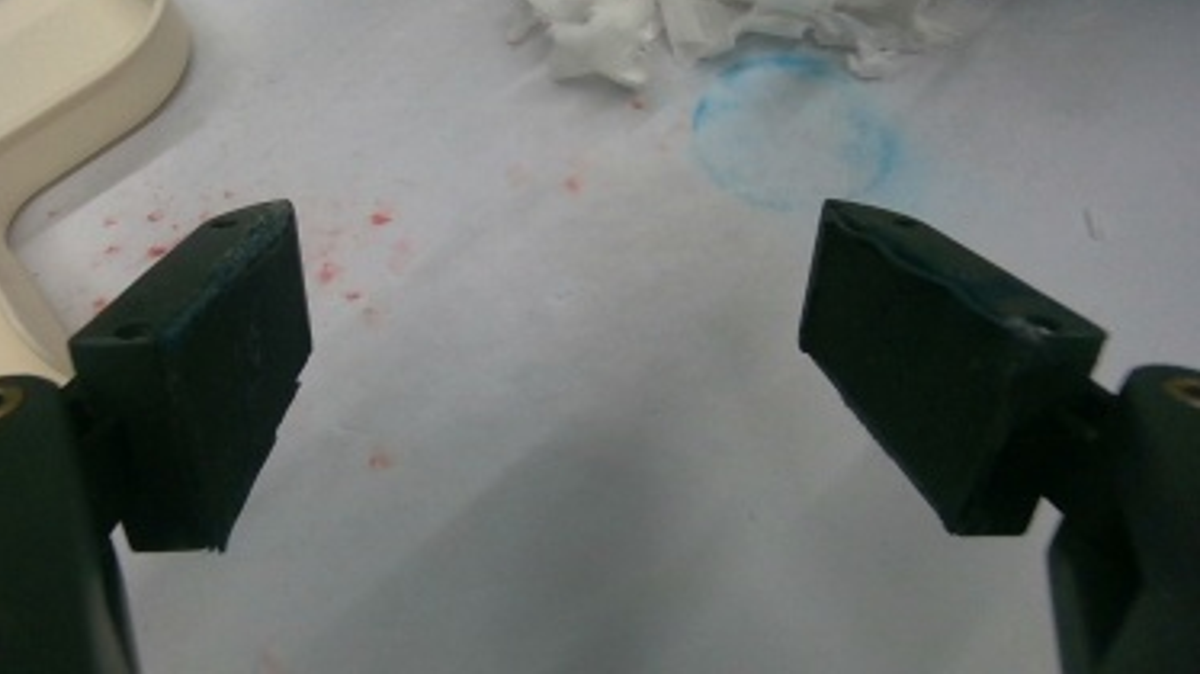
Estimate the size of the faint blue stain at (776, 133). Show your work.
Physical size ≈ 4.3 cm
Opposite edges: (694, 154), (871, 109)
Size in pixels = √((871 − 694)² + (154 − 109)²) = 183 px
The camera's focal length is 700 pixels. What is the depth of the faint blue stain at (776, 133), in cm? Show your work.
Distance = focal length × physical size / size in pixels = 700 × 4.3 / 183 = 16.4 cm
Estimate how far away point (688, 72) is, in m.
0.176
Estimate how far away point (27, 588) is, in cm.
5.1
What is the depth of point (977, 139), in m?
0.155
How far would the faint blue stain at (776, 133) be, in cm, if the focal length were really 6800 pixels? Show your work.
Distance = focal length × physical size / size in pixels = 6800 × 4.3 / 183 = 159.8 cm
